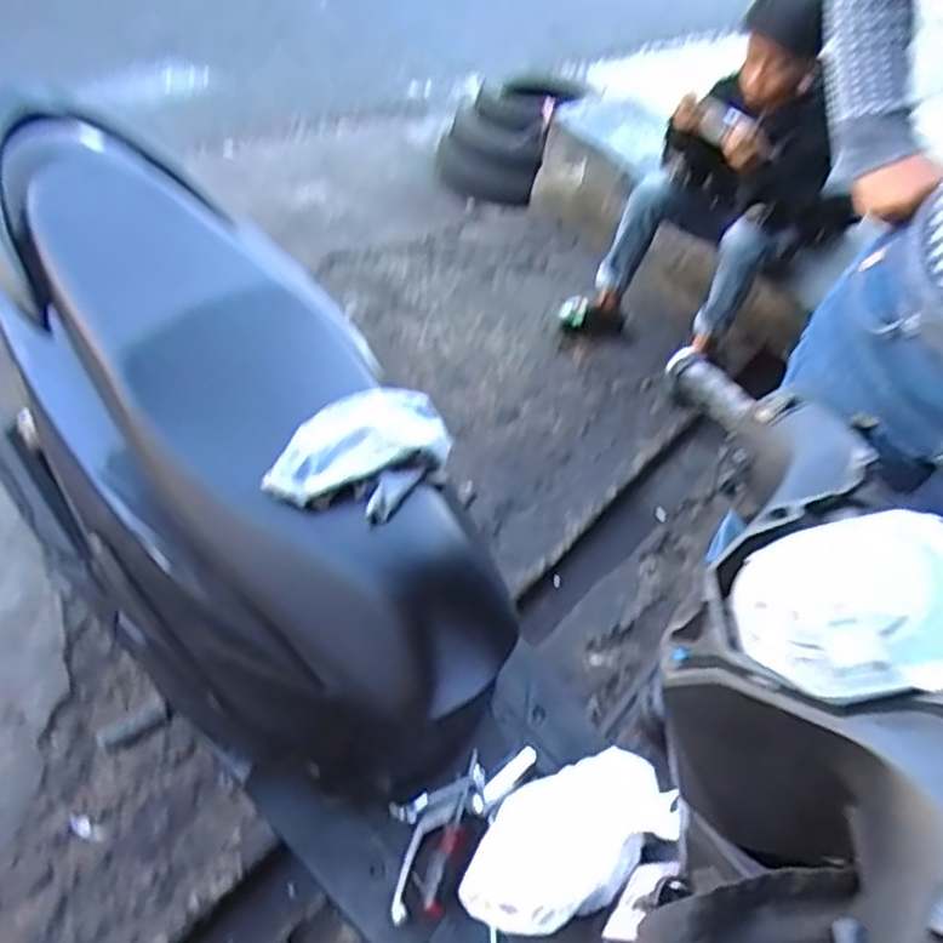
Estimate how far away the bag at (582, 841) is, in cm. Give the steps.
Edges: (484, 924), (649, 762)
True size ≈ 23.5 cm
Size in pixels = sqrt((649 - 484)^2 + (924 - 762)^2) = 231 px
Focal length ≈ 780 px
Depth = focal length * true size / size in pixels = 780 * 23.5 / 231 = 79.4 cm
